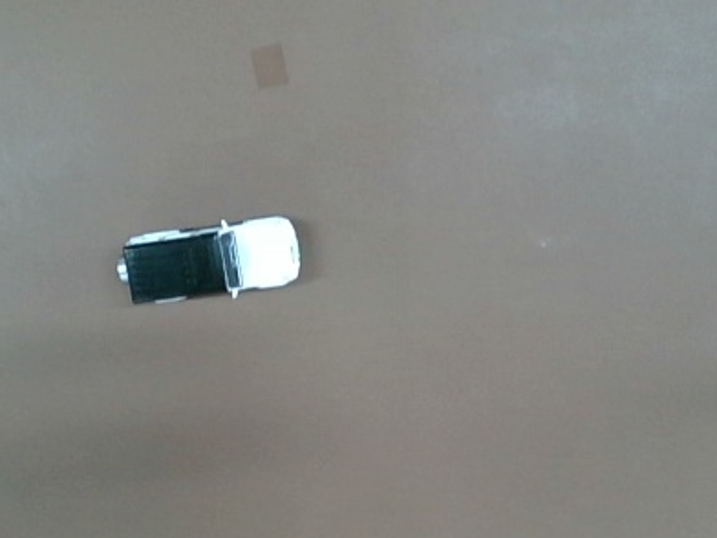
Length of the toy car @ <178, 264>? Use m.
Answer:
0.134
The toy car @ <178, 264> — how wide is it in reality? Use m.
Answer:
0.048
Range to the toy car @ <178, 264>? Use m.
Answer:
0.520
